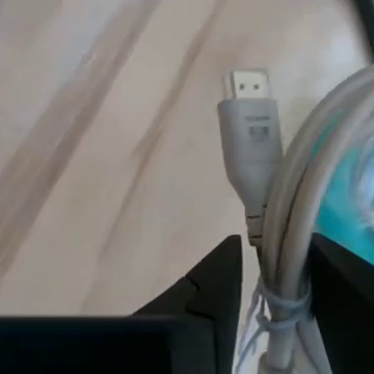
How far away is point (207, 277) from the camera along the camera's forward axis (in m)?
0.074

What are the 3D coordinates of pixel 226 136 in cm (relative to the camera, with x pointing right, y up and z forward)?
(1.2, 1.5, 10.1)

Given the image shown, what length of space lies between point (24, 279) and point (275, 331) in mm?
135

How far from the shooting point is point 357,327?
0.063m

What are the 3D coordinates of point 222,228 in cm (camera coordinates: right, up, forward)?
(2.9, -3.3, 27.2)

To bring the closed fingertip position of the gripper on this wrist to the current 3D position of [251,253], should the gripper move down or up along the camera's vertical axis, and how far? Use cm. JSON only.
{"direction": "down", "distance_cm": 4.0}

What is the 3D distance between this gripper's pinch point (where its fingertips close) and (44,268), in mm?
128

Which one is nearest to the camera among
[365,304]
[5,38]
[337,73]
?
[365,304]

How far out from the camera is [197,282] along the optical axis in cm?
7.2

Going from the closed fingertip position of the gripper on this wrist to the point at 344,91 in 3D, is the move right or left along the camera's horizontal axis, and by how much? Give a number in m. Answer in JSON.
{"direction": "right", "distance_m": 0.020}

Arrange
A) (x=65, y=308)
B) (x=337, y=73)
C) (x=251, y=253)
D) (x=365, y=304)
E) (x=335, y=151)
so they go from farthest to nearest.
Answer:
(x=337, y=73), (x=251, y=253), (x=65, y=308), (x=335, y=151), (x=365, y=304)

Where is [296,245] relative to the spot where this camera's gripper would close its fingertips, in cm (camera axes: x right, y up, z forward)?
(0.2, 0.3, -1.9)

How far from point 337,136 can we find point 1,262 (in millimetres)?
160

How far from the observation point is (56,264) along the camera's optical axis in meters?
0.188

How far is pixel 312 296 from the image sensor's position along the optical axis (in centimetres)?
9.0

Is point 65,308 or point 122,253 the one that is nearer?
point 65,308

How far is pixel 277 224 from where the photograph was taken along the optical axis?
0.299 ft

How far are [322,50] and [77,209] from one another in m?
0.333

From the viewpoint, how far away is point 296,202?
0.089 metres

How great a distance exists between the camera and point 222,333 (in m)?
0.066

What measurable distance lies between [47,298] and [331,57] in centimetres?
39.2

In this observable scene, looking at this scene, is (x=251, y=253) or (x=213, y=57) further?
(x=251, y=253)

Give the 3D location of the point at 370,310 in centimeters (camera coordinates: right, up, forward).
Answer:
(3.4, -2.3, 5.7)

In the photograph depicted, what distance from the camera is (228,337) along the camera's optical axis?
2.85 inches

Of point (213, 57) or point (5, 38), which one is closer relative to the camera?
point (5, 38)

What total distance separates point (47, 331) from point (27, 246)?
15.5 cm

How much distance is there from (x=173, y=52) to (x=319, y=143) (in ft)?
0.559
